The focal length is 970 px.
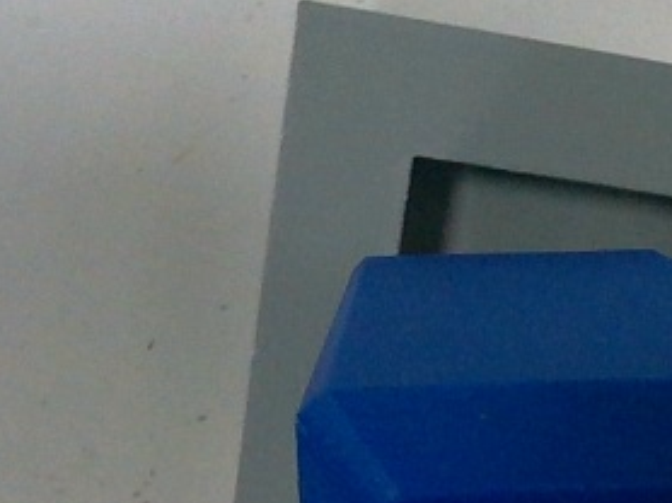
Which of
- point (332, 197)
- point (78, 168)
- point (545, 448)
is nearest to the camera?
point (545, 448)

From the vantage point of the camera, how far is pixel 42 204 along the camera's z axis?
229mm

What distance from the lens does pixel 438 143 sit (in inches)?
5.84

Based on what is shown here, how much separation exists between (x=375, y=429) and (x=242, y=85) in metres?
0.168

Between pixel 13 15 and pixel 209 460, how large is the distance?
0.361ft

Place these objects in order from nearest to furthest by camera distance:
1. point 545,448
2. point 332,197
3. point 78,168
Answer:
point 545,448, point 332,197, point 78,168

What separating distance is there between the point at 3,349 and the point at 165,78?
0.073 m

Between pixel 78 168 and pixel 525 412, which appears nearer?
pixel 525 412

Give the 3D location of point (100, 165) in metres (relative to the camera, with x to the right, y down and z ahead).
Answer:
(-0.053, -0.019, 0.228)

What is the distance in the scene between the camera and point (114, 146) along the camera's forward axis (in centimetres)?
22.7

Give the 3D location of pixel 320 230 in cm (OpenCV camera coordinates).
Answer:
(-0.2, -0.3, 15.1)

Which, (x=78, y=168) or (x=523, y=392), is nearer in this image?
(x=523, y=392)

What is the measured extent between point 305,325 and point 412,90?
4.0cm

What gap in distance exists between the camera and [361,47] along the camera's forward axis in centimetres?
14.8

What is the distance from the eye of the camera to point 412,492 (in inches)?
2.47

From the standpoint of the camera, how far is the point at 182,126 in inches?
8.92

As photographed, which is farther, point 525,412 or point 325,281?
point 325,281

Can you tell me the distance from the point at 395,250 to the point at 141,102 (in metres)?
0.099

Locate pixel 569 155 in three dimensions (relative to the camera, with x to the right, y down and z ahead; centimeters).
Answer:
(3.6, -1.5, 14.7)

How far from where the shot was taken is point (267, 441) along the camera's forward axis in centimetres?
15.3

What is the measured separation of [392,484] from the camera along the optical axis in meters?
0.063

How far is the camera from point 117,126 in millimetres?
227

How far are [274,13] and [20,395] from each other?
0.106 metres
